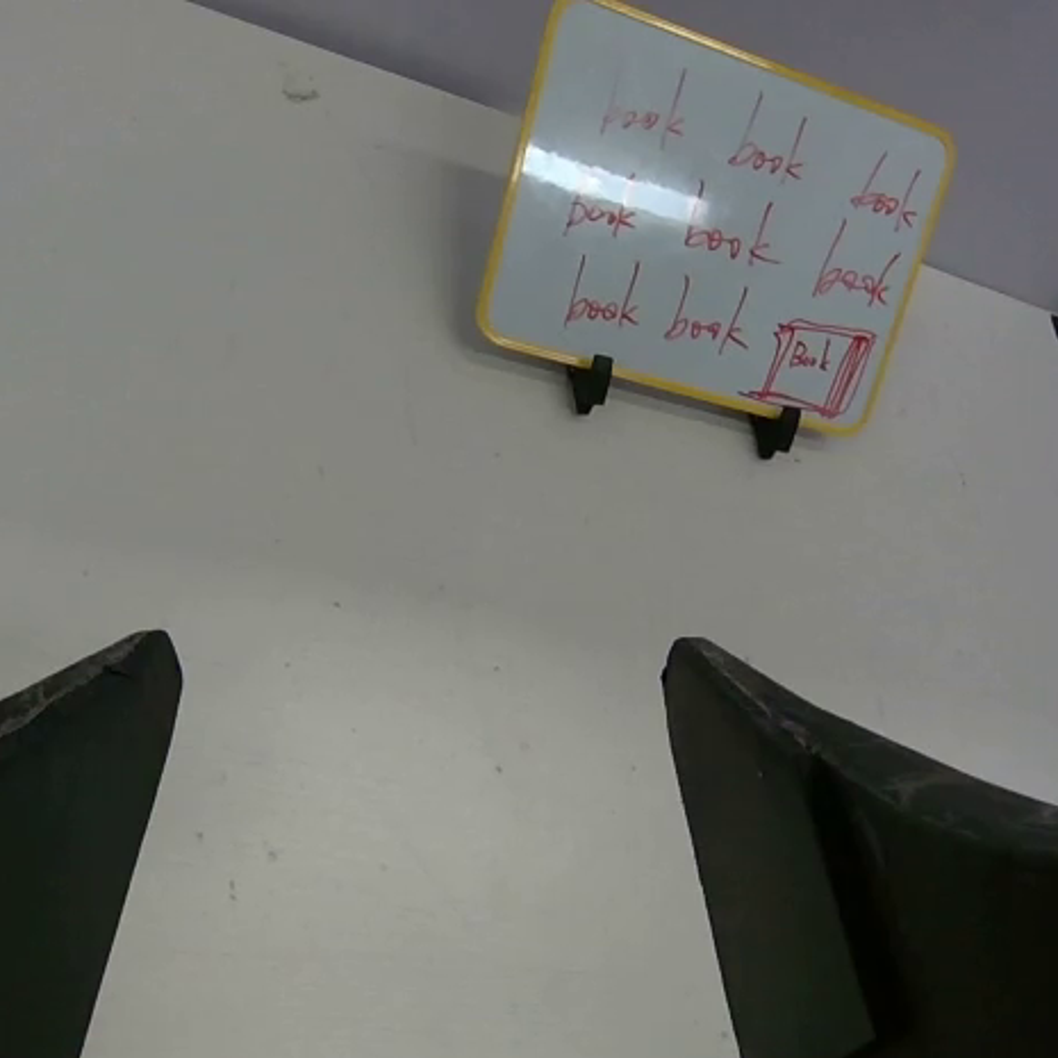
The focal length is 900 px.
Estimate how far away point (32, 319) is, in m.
0.49
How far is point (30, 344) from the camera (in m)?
0.48
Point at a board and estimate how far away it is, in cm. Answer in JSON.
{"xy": [717, 226], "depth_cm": 57.4}
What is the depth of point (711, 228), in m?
0.57
